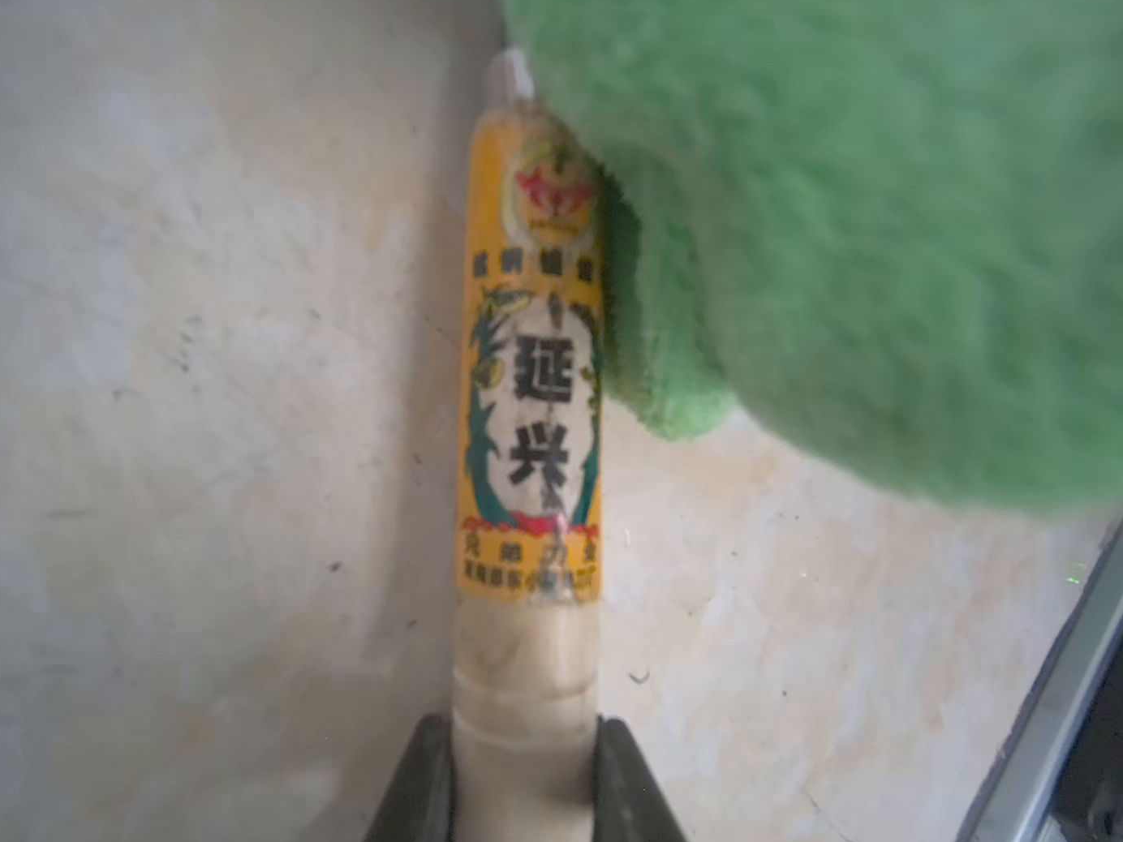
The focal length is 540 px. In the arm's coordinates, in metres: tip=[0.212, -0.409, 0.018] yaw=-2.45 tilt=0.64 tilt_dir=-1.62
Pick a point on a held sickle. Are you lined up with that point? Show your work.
Held sickle: at (525, 418)
Going straight down, the gripper lands at: (507, 735)
Gap right in the image ≈ -0.006 m, after correcting for the viewing angle (in raw pixels, the point is right of the landing spot)
Gap up in the image ≈ 0.052 m
Image right, in the arm's axes = (cos(yaw), sin(yaw)) = (cos(-2.45), sin(-2.45)) = (-0.770, -0.638)
Image up, in the arm's axes = (-sin(yaw), cos(yaw)) = (0.638, -0.770)
Move = gap right × image right + gap up × image up = -0.006 × (-0.770, -0.638) + 0.052 × (0.638, -0.770) = (0.038, -0.036) m
Target = tip + move = (0.212, -0.409) + (0.038, -0.036) = (0.250, -0.445) m
Length of the move = √(0.038² + (-0.036)²) = 0.052 m
Lined up (within 0.02 m)? 0.052 ≥ 0.02, so no
